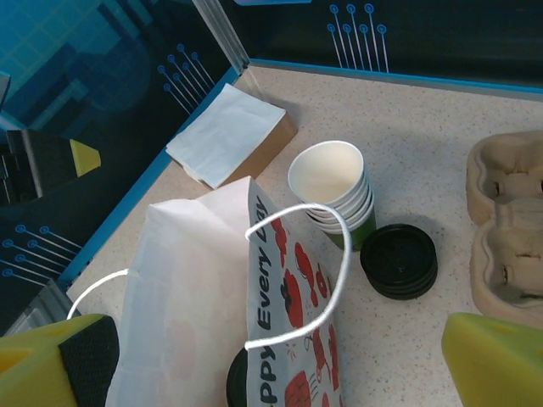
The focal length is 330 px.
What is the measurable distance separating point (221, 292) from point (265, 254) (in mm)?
166

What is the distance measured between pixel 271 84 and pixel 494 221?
23.33 inches

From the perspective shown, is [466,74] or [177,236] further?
[466,74]

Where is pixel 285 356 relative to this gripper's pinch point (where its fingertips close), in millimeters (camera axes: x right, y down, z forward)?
(8, 78, 156)

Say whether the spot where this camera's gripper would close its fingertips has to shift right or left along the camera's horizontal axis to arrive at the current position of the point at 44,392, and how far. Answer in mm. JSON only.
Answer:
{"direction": "left", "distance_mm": 47}

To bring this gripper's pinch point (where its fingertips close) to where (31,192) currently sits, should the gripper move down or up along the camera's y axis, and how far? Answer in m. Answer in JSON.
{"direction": "up", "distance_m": 0.048}

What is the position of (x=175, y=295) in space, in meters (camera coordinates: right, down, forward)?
(-0.098, 0.089, 0.334)

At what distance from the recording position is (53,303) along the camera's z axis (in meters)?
0.714

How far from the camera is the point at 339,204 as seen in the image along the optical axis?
0.360 meters

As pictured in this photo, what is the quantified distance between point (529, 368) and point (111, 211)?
875 millimetres

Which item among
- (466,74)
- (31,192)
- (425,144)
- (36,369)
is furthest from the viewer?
(466,74)

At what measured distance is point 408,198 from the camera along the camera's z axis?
1.656ft

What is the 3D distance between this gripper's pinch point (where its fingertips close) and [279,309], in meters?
0.175

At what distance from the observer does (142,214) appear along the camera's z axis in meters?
0.747

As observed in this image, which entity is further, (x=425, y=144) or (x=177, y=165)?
(x=177, y=165)

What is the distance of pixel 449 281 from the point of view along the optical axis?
0.425 meters

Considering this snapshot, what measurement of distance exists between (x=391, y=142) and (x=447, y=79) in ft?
0.563

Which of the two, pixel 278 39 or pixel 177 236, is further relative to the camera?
pixel 278 39

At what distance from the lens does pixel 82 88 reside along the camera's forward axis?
2.227 feet

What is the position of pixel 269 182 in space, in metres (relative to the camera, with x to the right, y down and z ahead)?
(-0.006, -0.046, 0.637)

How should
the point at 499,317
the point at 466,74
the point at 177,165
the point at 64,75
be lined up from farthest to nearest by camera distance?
the point at 177,165
the point at 64,75
the point at 466,74
the point at 499,317

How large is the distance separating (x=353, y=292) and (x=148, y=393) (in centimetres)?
29.4

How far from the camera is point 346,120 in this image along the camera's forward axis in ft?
2.088

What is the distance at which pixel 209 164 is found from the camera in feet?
2.110

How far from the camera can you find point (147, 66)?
0.762 metres

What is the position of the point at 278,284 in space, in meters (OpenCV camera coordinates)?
(0.005, 0.064, 0.275)

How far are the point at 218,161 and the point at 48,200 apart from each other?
0.388 meters
